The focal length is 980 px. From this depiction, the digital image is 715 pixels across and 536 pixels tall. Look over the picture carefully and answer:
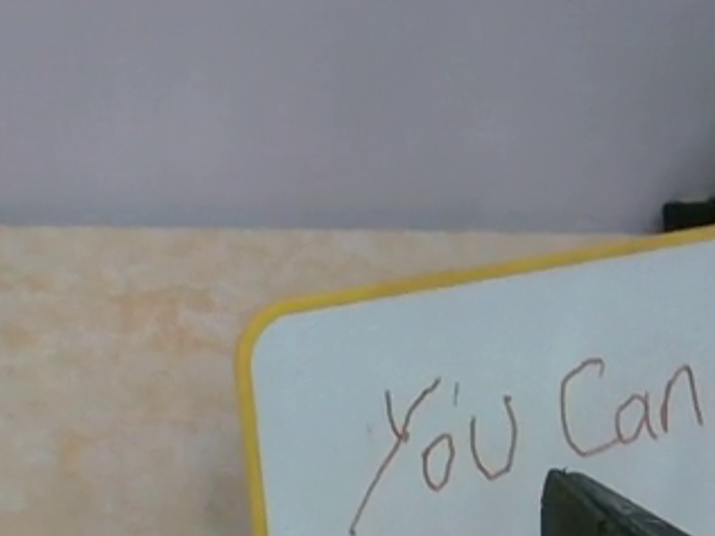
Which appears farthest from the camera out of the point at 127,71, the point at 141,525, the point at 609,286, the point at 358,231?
the point at 358,231

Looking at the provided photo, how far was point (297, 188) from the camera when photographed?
817mm

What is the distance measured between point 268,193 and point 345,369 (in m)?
0.404

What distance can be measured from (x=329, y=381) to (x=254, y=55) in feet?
1.191

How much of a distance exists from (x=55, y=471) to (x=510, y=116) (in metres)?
0.451

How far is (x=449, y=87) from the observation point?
78.0 centimetres

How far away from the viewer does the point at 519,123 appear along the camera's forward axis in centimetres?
82.0

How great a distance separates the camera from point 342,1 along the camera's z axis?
2.316 feet

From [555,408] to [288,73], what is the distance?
36.3cm

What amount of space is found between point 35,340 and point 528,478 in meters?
0.377

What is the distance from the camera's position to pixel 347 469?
1.427ft

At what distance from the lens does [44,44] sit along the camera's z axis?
67.4cm

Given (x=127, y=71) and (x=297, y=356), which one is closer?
(x=297, y=356)

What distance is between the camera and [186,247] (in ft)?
2.568

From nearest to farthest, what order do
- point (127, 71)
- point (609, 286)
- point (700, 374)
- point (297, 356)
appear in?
1. point (297, 356)
2. point (609, 286)
3. point (700, 374)
4. point (127, 71)

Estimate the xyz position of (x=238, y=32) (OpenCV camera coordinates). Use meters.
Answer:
(-0.086, -0.164, 0.704)

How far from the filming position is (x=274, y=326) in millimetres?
410

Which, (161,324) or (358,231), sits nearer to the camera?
(161,324)

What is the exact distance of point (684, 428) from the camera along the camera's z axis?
20.39 inches

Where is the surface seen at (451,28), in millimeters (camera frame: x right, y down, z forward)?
(65, -172, 743)

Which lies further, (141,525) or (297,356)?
(141,525)

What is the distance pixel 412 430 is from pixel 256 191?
400mm

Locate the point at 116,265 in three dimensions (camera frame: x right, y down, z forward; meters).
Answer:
(-0.189, -0.002, 0.752)
